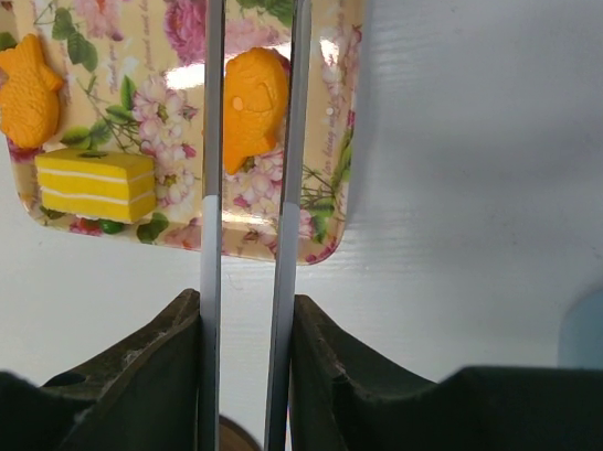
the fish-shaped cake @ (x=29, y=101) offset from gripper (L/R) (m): 0.127 left
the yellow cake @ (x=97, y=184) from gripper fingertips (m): 0.134
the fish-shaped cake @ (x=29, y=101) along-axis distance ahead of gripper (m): 0.141
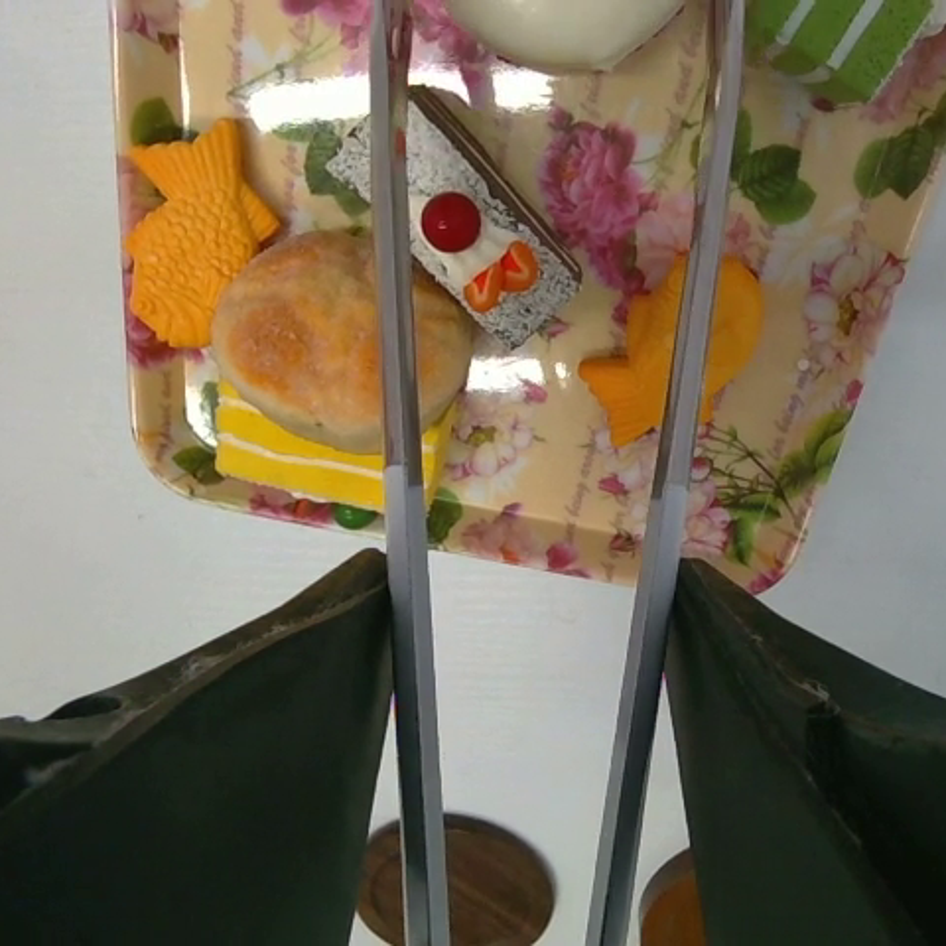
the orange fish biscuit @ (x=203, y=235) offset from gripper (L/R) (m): 0.090 left
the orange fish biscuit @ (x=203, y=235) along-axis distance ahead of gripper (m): 0.101
